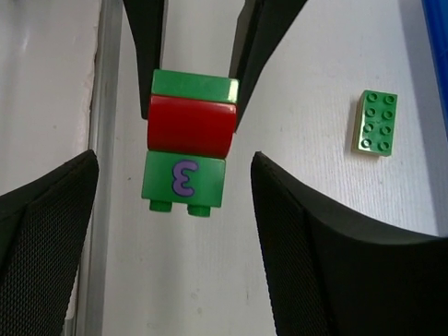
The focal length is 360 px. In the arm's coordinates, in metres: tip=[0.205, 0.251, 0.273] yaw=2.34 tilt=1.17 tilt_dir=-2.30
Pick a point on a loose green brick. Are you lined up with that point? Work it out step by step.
Loose green brick: pixel (377, 125)
Where the gripper would land if lowered straight down: (172, 160)
Gap right in the picture ≈ 0.159 m
Gap up in the picture ≈ 0.070 m
Picture right, in the arm's axes = (cos(yaw), sin(yaw)) = (cos(2.34), sin(2.34)) = (-0.696, 0.718)
Picture up, in the arm's axes = (-sin(yaw), cos(yaw)) = (-0.718, -0.696)
Move = gap right × picture right + gap up × picture up = 0.159 × (-0.696, 0.718) + 0.070 × (-0.718, -0.696) = (-0.161, 0.065) m
Target = tip + move = (0.205, 0.251) + (-0.161, 0.065) = (0.044, 0.316) m
Length of the move = √((-0.161)² + 0.065²) = 0.174 m
Lined up (within 0.02 m)? 0.174 ≥ 0.02, so no
